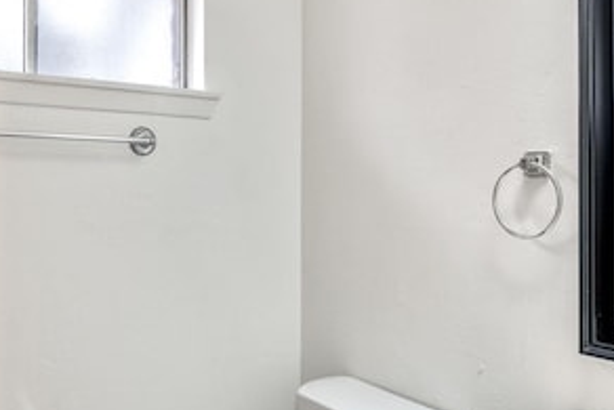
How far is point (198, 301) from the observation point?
1725 mm

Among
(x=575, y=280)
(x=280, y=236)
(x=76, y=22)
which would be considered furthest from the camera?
(x=280, y=236)

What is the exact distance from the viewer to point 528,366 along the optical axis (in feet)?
4.29

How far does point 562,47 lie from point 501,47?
0.14 meters

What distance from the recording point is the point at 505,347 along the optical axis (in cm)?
135

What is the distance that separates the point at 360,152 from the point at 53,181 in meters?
0.81

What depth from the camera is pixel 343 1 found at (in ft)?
5.77

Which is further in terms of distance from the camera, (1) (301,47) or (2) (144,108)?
(1) (301,47)

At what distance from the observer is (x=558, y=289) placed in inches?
49.4

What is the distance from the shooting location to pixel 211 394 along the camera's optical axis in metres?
1.76

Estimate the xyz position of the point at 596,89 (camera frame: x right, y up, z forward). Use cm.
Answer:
(53, 21, 117)

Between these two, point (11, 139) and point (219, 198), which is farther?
point (219, 198)

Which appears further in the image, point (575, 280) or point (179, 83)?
point (179, 83)

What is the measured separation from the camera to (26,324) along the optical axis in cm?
146

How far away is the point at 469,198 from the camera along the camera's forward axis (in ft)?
4.65

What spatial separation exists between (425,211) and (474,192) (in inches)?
5.9

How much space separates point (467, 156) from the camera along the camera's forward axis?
142cm

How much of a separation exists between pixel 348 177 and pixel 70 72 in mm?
809

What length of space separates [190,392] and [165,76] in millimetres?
899

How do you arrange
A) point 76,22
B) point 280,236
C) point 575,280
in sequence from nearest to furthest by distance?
point 575,280 → point 76,22 → point 280,236

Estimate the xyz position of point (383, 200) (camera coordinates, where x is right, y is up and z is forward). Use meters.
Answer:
(0.20, 0.01, 1.64)

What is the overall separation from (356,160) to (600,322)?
2.49 feet

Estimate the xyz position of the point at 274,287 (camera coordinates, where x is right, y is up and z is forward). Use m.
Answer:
(-0.11, -0.25, 1.88)
